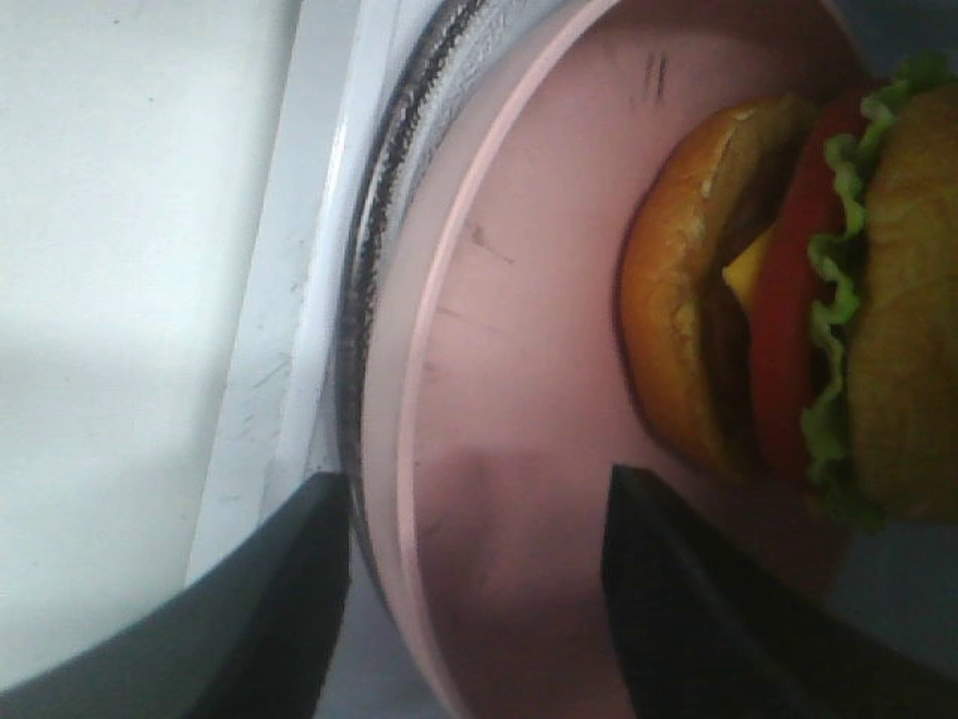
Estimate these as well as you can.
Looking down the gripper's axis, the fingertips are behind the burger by 5.2 centimeters.
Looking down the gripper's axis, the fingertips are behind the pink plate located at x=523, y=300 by 7.0 centimeters.
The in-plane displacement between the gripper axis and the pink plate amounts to 1.2 centimeters right and 1.4 centimeters up.
